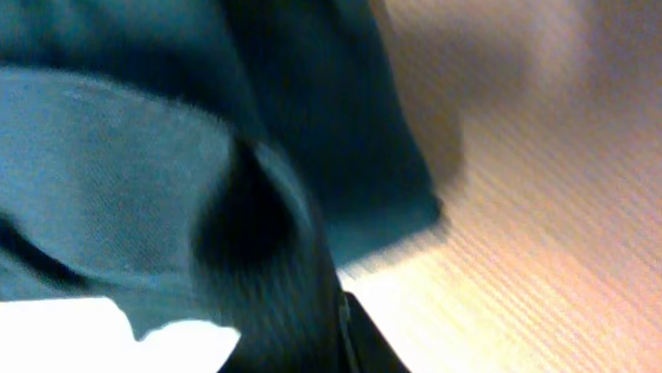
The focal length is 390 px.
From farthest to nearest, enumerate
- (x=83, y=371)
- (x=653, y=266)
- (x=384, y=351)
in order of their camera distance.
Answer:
(x=83, y=371)
(x=653, y=266)
(x=384, y=351)

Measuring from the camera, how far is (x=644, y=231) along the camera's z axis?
165 millimetres

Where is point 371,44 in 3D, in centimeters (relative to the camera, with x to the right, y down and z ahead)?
(1.6, -5.6, 15.2)

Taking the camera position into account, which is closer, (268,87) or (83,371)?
(268,87)

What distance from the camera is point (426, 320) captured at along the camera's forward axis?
0.183 m

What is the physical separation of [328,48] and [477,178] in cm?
8.2

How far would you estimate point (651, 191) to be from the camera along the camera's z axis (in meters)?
0.161

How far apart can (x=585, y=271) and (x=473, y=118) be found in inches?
3.27

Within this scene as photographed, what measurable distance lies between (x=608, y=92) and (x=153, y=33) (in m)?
0.182

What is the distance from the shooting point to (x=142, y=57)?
156mm

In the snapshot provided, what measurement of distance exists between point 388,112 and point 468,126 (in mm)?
33

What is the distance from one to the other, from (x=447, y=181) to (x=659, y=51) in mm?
88

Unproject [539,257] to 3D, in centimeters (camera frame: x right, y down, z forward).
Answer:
(9.0, 3.0, 17.1)

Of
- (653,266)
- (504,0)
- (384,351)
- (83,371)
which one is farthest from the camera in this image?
(83,371)

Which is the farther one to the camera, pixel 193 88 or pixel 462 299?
pixel 462 299

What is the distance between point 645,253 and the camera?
167mm

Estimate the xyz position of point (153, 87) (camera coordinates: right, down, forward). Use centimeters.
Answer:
(-7.5, -4.2, 15.7)

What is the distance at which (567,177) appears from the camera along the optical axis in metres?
0.162

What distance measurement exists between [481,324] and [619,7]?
13.9 centimetres

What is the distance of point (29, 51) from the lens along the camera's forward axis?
6.29 inches

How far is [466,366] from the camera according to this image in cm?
18.8

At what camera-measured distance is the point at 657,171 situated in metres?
0.159

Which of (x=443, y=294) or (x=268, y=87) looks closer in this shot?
(x=268, y=87)
